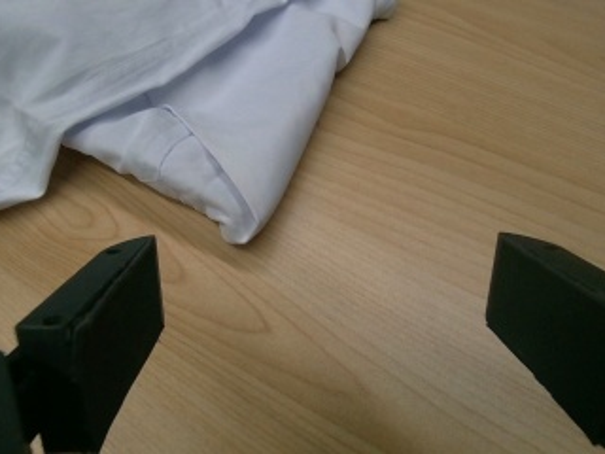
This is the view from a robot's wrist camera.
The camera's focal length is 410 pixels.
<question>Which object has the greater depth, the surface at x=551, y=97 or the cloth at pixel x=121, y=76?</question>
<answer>The surface at x=551, y=97 is further.</answer>
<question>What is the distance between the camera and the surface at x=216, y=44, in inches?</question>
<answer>Somewhere near 8.3 in.</answer>
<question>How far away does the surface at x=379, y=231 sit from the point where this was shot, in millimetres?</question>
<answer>Looks like 173 mm.</answer>
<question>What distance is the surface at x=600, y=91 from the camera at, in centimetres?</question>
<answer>Estimated at 22.3 cm.</answer>
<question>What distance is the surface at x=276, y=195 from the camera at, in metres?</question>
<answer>Depth: 0.166 m.</answer>
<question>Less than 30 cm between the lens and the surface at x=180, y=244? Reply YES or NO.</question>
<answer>YES.</answer>
